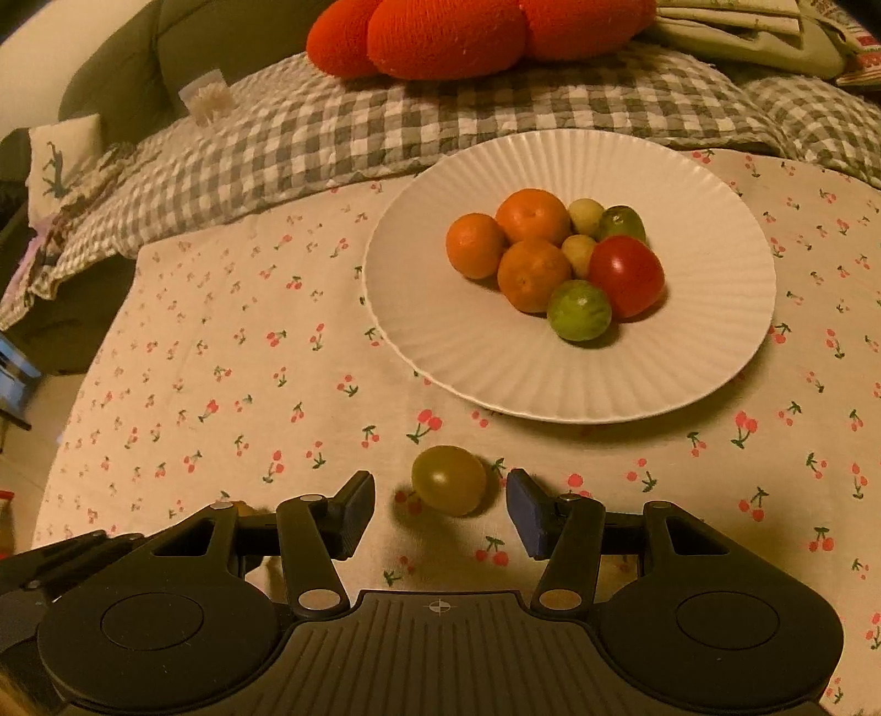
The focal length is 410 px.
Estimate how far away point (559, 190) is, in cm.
23.7
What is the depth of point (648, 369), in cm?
15.6
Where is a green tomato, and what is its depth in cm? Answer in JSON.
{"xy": [449, 478], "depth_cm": 16.1}
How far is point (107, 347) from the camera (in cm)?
33.0
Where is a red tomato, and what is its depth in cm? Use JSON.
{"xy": [627, 275], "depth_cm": 16.8}
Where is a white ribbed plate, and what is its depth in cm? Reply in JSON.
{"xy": [456, 359], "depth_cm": 17.5}
